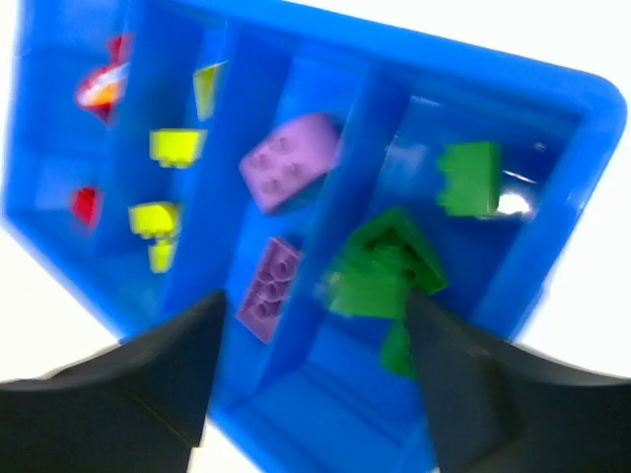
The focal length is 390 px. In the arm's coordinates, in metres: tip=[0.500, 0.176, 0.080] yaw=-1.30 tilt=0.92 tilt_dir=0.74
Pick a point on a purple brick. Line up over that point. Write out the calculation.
Purple brick: at (297, 155)
Going straight down, the gripper lands at: (360, 281)
Offset right in the image: about -0.037 m
Offset up in the image: about 0.063 m
Image right, in the arm's axes = (cos(yaw), sin(yaw)) = (cos(-1.30), sin(-1.30)) = (0.267, -0.964)
Image up, in the arm's axes = (-sin(yaw), cos(yaw)) = (0.964, 0.267)
Move = offset right * image right + offset up * image up = -0.037 * (0.267, -0.964) + 0.063 * (0.964, 0.267) = (0.051, 0.052) m
Target = tip + move = (0.500, 0.176) + (0.051, 0.052) = (0.551, 0.228) m
Distance to move = sqrt(0.051^2 + 0.052^2) = 0.073 m
Lined up already (within 0.02 m)? 0.073 >= 0.02, so no
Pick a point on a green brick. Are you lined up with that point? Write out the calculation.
Green brick: at (469, 165)
Going straight down, the gripper lands at: (360, 281)
Offset right in the image: about 0.047 m
Offset up in the image: about 0.053 m
Image right, in the arm's axes = (cos(yaw), sin(yaw)) = (cos(-1.30), sin(-1.30)) = (0.267, -0.964)
Image up, in the arm's axes = (-sin(yaw), cos(yaw)) = (0.964, 0.267)
Move = offset right * image right + offset up * image up = 0.047 * (0.267, -0.964) + 0.053 * (0.964, 0.267) = (0.064, -0.031) m
Target = tip + move = (0.500, 0.176) + (0.064, -0.031) = (0.564, 0.145) m
Distance to move = sqrt(0.064^2 + (-0.031)^2) = 0.071 m
Lined up (within 0.02 m)? 0.071 >= 0.02, so no
